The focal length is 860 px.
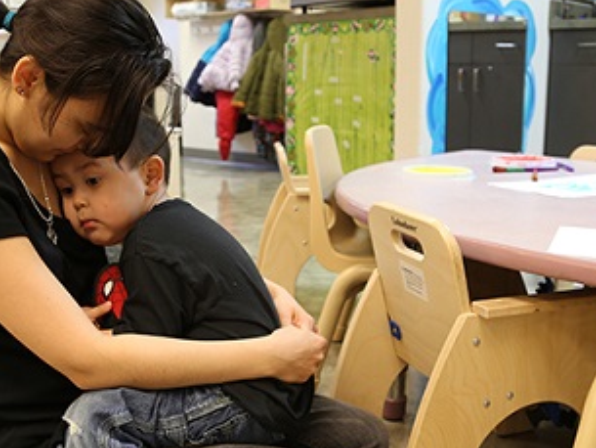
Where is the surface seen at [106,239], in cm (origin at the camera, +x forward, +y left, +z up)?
(135, 30, -2)

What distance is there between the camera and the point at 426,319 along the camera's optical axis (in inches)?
59.9

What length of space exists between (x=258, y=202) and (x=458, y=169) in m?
3.15

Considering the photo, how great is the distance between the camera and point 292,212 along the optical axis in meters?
2.51

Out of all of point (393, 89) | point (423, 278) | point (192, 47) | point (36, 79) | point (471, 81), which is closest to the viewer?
point (36, 79)

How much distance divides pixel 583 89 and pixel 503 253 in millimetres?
3405

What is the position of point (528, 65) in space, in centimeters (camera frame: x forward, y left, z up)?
(438, -117, 80)

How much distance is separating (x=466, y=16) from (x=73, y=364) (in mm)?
3434

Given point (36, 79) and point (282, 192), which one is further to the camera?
point (282, 192)

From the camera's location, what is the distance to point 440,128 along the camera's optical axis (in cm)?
384

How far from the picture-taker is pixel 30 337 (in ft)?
3.85

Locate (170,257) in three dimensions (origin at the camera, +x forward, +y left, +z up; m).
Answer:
(1.27, 0.19, -0.05)

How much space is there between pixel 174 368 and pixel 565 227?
2.27 feet

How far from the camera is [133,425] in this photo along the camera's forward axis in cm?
127

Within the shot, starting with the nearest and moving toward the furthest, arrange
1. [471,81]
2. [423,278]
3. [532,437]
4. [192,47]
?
[423,278], [532,437], [471,81], [192,47]

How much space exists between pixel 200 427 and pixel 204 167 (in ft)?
19.2

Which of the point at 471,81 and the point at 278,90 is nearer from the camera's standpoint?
the point at 471,81

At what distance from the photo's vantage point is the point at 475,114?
460 centimetres

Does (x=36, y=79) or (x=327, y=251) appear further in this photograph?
(x=327, y=251)

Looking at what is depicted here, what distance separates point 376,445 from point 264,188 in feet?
14.0

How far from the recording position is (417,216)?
1.41 metres

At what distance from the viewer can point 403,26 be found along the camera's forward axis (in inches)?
143

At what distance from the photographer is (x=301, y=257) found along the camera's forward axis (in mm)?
2545
